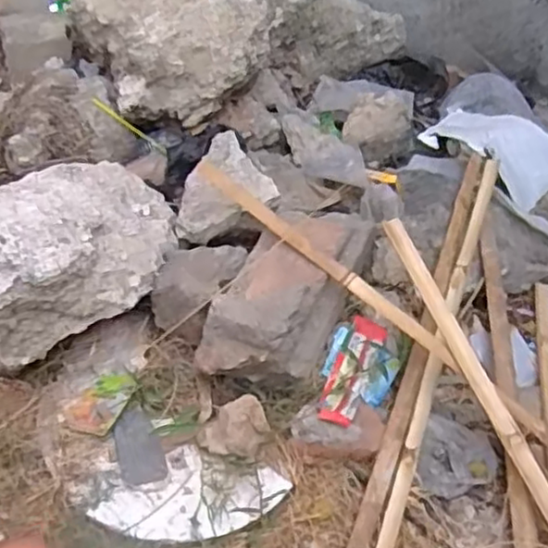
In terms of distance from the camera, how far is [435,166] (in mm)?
1364

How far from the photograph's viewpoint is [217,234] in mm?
1099

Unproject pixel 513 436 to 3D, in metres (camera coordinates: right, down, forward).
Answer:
(0.312, 0.212, 0.912)

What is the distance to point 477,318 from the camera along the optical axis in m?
1.104

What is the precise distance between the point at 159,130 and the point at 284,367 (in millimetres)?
531

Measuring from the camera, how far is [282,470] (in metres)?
0.946

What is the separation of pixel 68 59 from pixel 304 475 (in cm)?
94.9

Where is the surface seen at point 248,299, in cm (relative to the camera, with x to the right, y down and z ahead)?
(-3.6, 3.6, 97.5)

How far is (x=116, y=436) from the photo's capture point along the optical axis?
0.934m

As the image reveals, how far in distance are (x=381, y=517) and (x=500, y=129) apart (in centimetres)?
81.6

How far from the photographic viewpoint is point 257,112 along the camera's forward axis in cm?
137.4

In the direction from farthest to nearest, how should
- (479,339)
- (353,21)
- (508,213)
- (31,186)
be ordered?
(353,21)
(508,213)
(479,339)
(31,186)

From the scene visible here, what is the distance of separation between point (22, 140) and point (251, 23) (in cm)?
45.1

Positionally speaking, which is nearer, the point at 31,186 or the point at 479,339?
the point at 31,186

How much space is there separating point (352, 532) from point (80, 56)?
100.0cm

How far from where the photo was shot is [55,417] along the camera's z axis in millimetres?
948

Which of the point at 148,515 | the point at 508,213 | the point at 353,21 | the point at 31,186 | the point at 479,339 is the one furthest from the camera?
the point at 353,21

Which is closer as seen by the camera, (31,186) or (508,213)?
(31,186)

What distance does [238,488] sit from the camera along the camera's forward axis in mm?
902

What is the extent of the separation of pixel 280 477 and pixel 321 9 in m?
0.987

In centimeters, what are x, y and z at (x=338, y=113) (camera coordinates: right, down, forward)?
(13.6, -34.1, 145.8)

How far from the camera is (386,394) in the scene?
3.352ft
